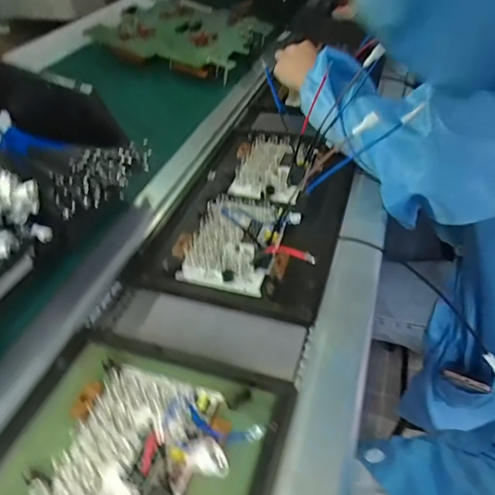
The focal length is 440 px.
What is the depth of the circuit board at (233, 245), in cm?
50.1
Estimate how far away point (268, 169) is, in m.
0.612
